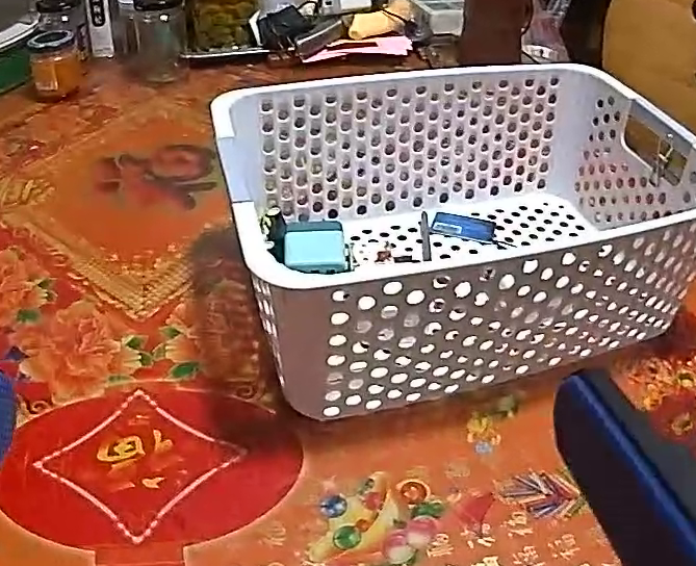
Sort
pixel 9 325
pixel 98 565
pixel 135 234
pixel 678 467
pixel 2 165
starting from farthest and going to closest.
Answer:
pixel 2 165 → pixel 135 234 → pixel 9 325 → pixel 98 565 → pixel 678 467

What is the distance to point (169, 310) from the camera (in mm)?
444

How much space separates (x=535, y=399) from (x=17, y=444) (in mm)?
321

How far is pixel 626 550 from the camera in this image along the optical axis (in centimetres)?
8.9

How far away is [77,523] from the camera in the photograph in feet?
1.02

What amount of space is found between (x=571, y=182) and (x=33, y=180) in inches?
19.83

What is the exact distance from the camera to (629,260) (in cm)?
33.0

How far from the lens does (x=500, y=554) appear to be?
1.023 ft

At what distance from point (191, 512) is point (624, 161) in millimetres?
392

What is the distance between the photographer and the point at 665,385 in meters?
0.40

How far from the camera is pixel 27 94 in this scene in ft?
2.38

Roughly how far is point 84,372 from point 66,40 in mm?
474

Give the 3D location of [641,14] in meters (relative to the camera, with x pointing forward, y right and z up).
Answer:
(1.048, 0.572, 0.484)

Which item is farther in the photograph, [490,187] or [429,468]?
[490,187]

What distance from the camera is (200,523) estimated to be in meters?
0.32

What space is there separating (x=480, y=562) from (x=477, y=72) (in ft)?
1.14

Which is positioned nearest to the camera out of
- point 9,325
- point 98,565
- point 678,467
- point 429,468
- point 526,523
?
point 678,467

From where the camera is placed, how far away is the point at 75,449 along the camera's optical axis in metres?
0.35

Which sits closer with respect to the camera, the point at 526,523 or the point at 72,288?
the point at 526,523

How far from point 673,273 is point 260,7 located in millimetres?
644

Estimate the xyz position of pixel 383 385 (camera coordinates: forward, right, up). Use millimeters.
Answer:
(347, 20, -56)

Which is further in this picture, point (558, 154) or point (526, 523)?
point (558, 154)

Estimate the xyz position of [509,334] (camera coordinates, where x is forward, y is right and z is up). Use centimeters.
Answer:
(34.3, 8.8, -3.0)
